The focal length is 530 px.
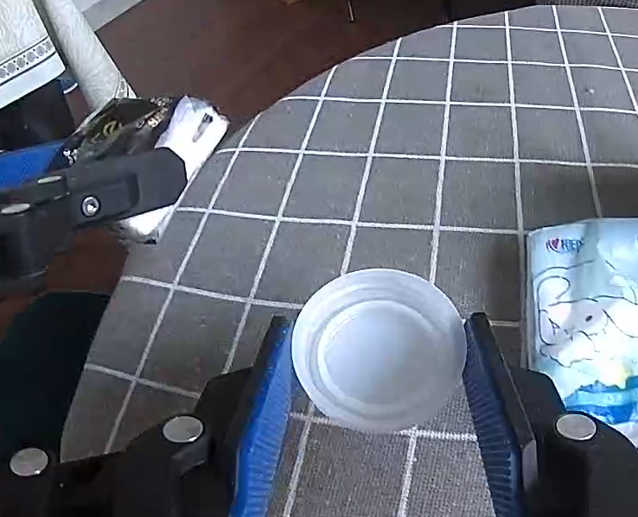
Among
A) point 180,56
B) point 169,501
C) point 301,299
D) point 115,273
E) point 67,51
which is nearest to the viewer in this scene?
point 169,501

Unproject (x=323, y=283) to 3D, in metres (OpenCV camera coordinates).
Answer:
(0.002, 0.009, 0.195)

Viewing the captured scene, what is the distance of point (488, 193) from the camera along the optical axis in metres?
0.206

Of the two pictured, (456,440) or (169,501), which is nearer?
(169,501)

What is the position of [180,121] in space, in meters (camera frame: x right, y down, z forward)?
(-0.047, -0.044, 0.168)

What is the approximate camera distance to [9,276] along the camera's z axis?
105 mm

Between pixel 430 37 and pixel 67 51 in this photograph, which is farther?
pixel 67 51

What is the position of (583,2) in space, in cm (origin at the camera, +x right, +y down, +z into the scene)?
(48.9, -47.2, 81.6)

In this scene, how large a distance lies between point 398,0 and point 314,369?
1.569m

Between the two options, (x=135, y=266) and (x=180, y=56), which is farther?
(x=180, y=56)

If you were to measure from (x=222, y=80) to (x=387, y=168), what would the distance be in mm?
1211

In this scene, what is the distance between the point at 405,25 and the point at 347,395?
1.414 m

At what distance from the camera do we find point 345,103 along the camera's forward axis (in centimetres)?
26.1

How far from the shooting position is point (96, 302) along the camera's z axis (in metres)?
0.554

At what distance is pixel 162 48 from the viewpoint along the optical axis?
1550 mm

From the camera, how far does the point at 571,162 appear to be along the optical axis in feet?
0.680

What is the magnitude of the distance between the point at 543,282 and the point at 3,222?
15.2cm

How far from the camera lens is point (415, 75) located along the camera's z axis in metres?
0.268

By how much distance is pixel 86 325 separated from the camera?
0.594m

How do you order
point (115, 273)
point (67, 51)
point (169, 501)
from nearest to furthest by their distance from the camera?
point (169, 501)
point (67, 51)
point (115, 273)

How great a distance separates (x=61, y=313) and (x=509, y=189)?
54.2 centimetres

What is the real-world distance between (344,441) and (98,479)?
9.3 centimetres

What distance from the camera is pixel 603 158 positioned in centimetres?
20.5
